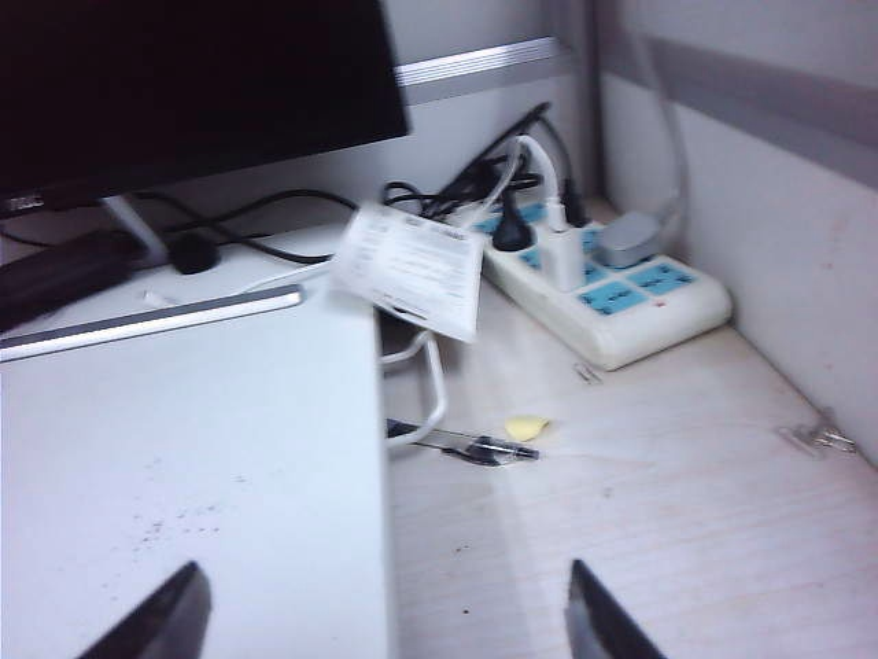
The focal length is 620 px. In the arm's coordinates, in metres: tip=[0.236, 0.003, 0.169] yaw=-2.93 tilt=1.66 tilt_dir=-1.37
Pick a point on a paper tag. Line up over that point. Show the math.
Paper tag: at (412, 268)
Spot straight below the gripper: below the image
Gap right in the image ~ -0.040 m
Gap up in the image ~ 0.352 m
Image right, in the arm's axes = (cos(yaw), sin(yaw)) = (cos(-2.93), sin(-2.93)) = (-0.978, -0.210)
Image up, in the arm's axes = (-sin(yaw), cos(yaw)) = (0.210, -0.978)
Move = gap right * image right + gap up * image up = -0.040 * (-0.978, -0.210) + 0.352 * (0.210, -0.978) = (0.113, -0.336) m
New position = tip + move = (0.236, 0.003) + (0.113, -0.336) = (0.349, -0.333) m
Distance to move = sqrt(0.113**2 + (-0.336)**2) = 0.354 m
Lined up already (within 0.02 m)? 0.354 >= 0.02, so no
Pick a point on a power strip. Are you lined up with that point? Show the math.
Power strip: at (618, 282)
Spot straight below the gripper: below the image
Gap right in the image ~ 0.100 m
Gap up in the image ~ 0.329 m
Image right, in the arm's axes = (cos(yaw), sin(yaw)) = (cos(-2.93), sin(-2.93)) = (-0.978, -0.210)
Image up, in the arm's axes = (-sin(yaw), cos(yaw)) = (0.210, -0.978)
Move = gap right * image right + gap up * image up = 0.100 * (-0.978, -0.210) + 0.329 * (0.210, -0.978) = (-0.029, -0.343) m
New position = tip + move = (0.236, 0.003) + (-0.029, -0.343) = (0.207, -0.340) m
Distance to move = sqrt((-0.029)**2 + (-0.343)**2) = 0.344 m
Lined up (within 0.02 m)? 0.344 >= 0.02, so no
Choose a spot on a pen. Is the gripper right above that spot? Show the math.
Pen: at (468, 446)
Spot straight below the gripper: below the image
Gap right in the image ~ -0.012 m
Gap up in the image ~ 0.226 m
Image right, in the arm's axes = (cos(yaw), sin(yaw)) = (cos(-2.93), sin(-2.93)) = (-0.978, -0.210)
Image up, in the arm's axes = (-sin(yaw), cos(yaw)) = (0.210, -0.978)
Move = gap right * image right + gap up * image up = -0.012 * (-0.978, -0.210) + 0.226 * (0.210, -0.978) = (0.059, -0.219) m
New position = tip + move = (0.236, 0.003) + (0.059, -0.219) = (0.295, -0.216) m
Distance to move = sqrt(0.059**2 + (-0.219)**2) = 0.227 m
Lined up (within 0.02 m)? 0.227 >= 0.02, so no
